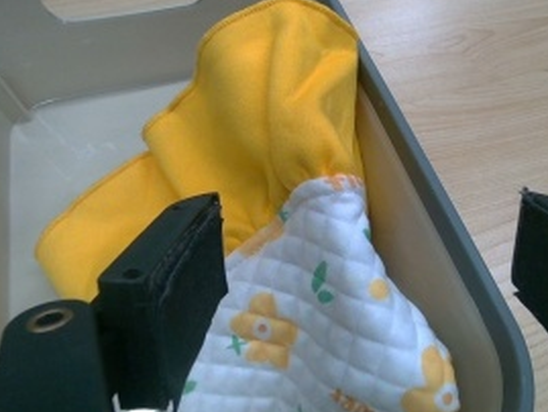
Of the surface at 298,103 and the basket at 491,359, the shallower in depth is the basket at 491,359.
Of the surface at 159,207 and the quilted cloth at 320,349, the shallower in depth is the quilted cloth at 320,349.
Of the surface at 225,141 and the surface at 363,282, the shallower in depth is the surface at 363,282.
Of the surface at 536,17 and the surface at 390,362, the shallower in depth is the surface at 390,362.
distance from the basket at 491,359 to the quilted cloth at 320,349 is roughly 0.057 meters
